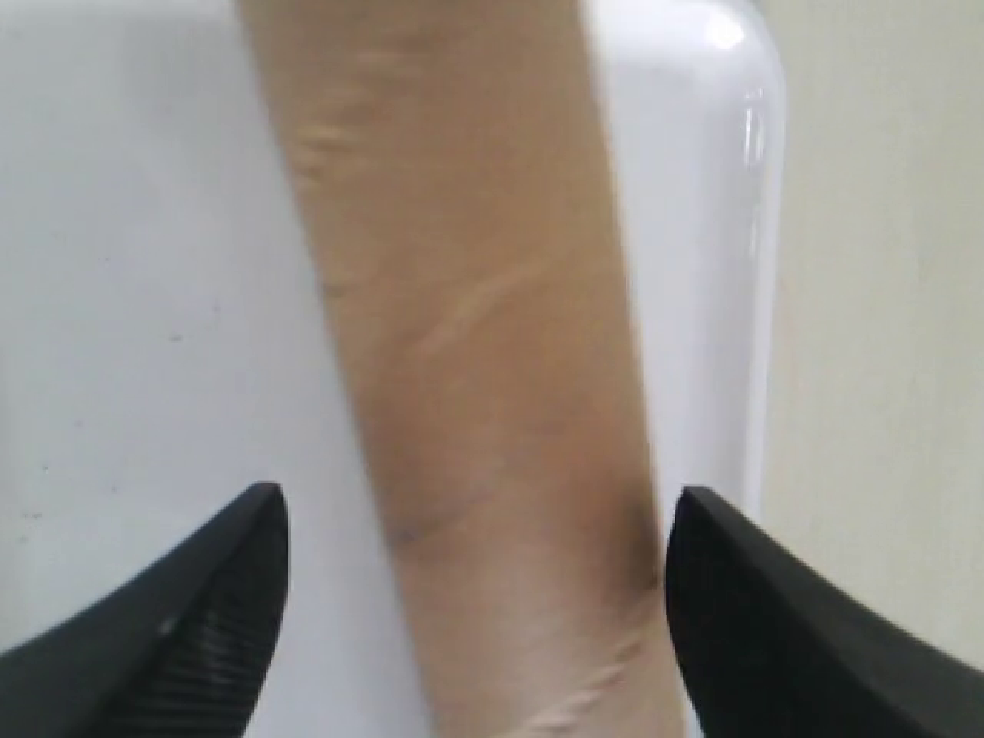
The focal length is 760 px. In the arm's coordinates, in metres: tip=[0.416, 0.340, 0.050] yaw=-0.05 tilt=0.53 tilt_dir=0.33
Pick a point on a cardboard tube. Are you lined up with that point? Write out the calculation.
Cardboard tube: pixel (435, 122)
Going straight down, the gripper lands at: (382, 456)
Gap right in the picture ≈ 0.010 m
Gap up in the picture ≈ 0.068 m
Picture right, in the arm's axes = (cos(yaw), sin(yaw)) = (cos(-0.05), sin(-0.05)) = (0.999, -0.050)
Picture up, in the arm's axes = (-sin(yaw), cos(yaw)) = (0.050, 0.999)
Move = gap right × picture right + gap up × picture up = 0.010 × (0.999, -0.050) + 0.068 × (0.050, 0.999) = (0.013, 0.067) m
New position = tip + move = (0.416, 0.340) + (0.013, 0.067) = (0.429, 0.407) m
Distance to move = √(0.013² + 0.067²) = 0.068 m
Lined up (within 0.02 m)? 0.068 ≥ 0.02, so no
